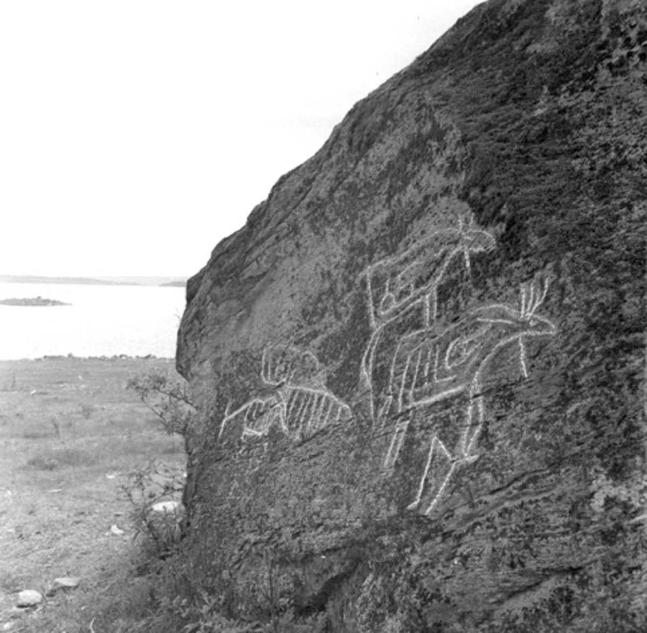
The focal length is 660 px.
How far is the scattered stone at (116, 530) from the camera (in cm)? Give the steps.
Edge pixels: (106, 532), (124, 532)
True span ≈ 17.9 cm
Span in pixels = 124 - 106 = 18 px
Distance = focal length × true span / span in pixels = 660 × 17.9 / 18 = 656.3 cm
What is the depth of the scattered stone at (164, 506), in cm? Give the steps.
Edge pixels: (151, 507), (179, 507)
True span ≈ 28.2 cm
Span in pixels = 179 - 151 = 28 px
Distance = focal length × true span / span in pixels = 660 × 28.2 / 28 = 664.7 cm
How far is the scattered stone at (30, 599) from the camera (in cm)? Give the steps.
Edge pixels: (17, 598), (41, 598)
True span ≈ 19.4 cm
Span in pixels = 41 - 17 = 24 px
Distance = focal length × true span / span in pixels = 660 × 19.4 / 24 = 533.5 cm
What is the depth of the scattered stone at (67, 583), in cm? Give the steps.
Edge pixels: (52, 584), (79, 581)
True span ≈ 23.1 cm
Span in pixels = √((79 - 52)² + (584 - 581)²) = 27 px
Distance = focal length × true span / span in pixels = 660 × 23.1 / 27 = 564.7 cm
